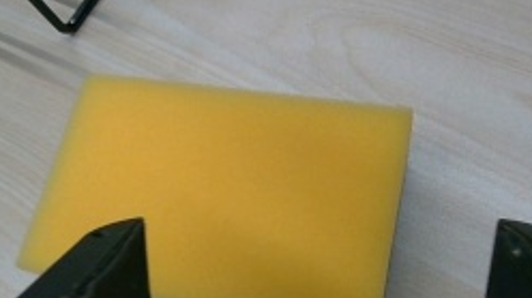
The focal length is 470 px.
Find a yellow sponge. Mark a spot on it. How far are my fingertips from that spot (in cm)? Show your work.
Where the fingertips would meet: at (315, 243), depth ≈ 11.2 cm
Yellow sponge: at (258, 176), depth ≈ 13.5 cm
Forward = object depth − fingertip depth = 13.5 − 11.2 = 2.3 cm
Right of the fingertips ≈ -1.4 cm
Down from the fingertips ≈ -1.8 cm
Distance = √(forward² + right² + down²) = √(2.3² + (-1.4)² + (-1.8)²) = 3.2 cm
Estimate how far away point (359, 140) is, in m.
0.13
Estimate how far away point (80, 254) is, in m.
0.08
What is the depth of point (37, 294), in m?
0.07
